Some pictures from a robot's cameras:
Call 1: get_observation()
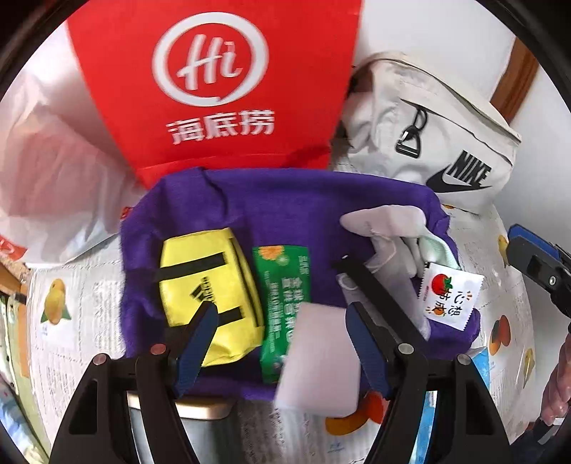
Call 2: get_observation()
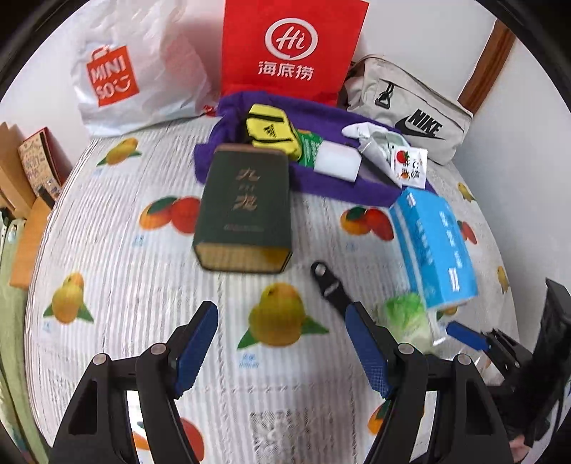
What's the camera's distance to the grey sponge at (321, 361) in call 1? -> Approximately 0.126 m.
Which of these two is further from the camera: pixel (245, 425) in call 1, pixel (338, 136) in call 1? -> Pixel (338, 136) in call 1 is further.
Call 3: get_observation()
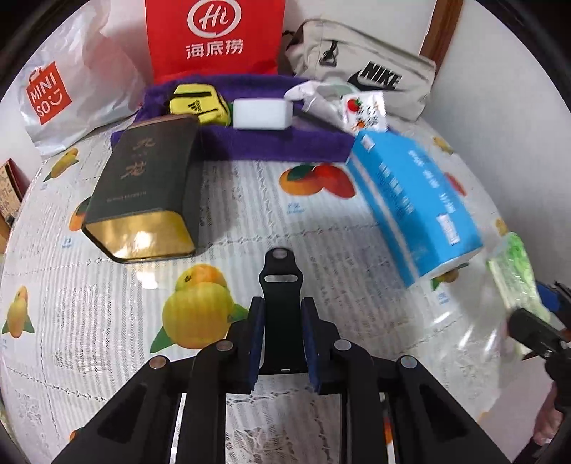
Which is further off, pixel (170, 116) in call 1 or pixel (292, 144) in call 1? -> Pixel (292, 144) in call 1, I'd say.
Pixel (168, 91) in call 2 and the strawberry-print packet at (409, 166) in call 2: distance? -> Straight line: 0.395 m.
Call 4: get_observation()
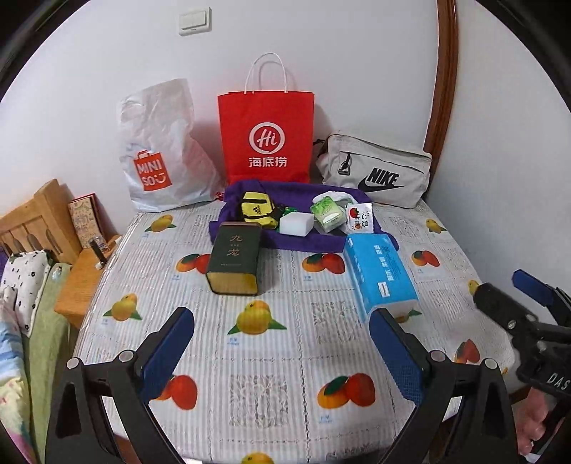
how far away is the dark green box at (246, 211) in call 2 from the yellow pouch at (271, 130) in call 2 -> It's about 0.177 m.
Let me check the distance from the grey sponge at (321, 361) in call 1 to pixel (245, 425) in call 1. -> Just about 0.106 m.
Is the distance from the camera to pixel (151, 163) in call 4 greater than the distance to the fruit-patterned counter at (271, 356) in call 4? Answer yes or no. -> yes
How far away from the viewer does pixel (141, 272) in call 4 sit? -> Somewhere near 0.377 m.
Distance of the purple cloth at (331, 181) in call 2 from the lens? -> 0.257 m or so.
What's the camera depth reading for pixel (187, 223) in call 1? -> Maybe 0.217 m.
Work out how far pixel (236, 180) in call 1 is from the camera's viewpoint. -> Pixel (236, 180) in call 1 sits about 0.219 m away.
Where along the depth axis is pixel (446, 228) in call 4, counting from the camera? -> Maybe 0.641 m.
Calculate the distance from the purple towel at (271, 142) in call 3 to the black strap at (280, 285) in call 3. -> Estimated: 0.152 m.
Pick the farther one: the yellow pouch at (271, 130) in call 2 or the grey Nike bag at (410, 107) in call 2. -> It would be the grey Nike bag.
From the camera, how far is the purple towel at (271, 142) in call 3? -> It's 0.208 m away.
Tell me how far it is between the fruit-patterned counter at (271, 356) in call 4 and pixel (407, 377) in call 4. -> That's roughly 0.248 m.
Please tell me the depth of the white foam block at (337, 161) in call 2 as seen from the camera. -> I'd say 0.226 m.
